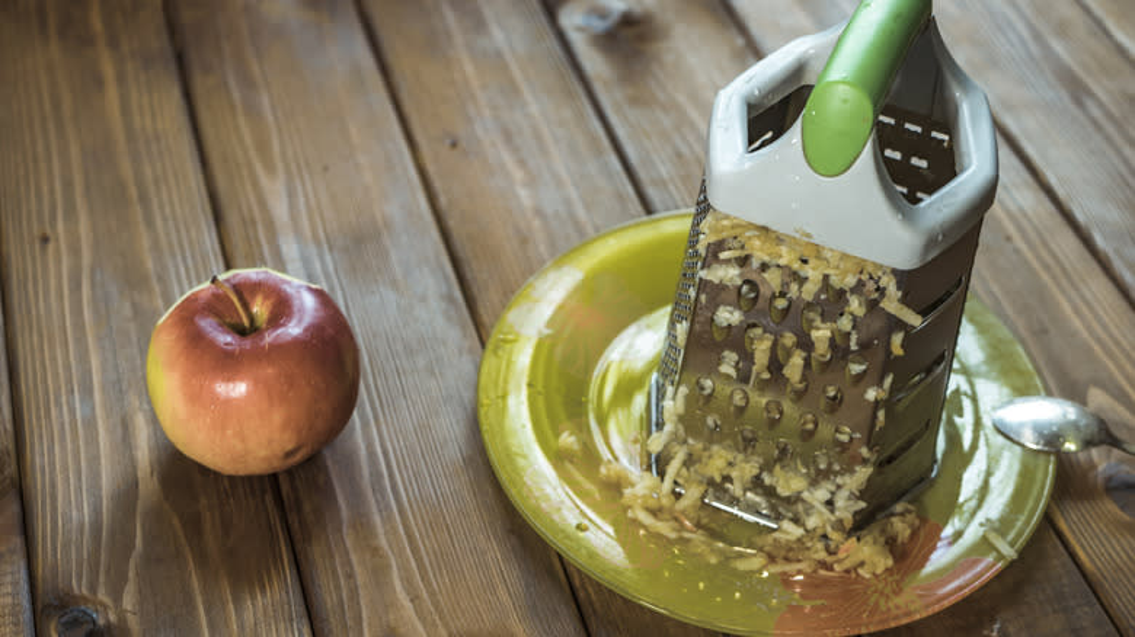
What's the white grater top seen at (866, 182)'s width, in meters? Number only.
0.087
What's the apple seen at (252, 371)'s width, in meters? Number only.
0.073
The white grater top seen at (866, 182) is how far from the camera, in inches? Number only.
20.4
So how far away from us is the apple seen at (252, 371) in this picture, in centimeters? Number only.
59.3
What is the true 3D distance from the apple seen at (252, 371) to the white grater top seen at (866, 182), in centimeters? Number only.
21.7
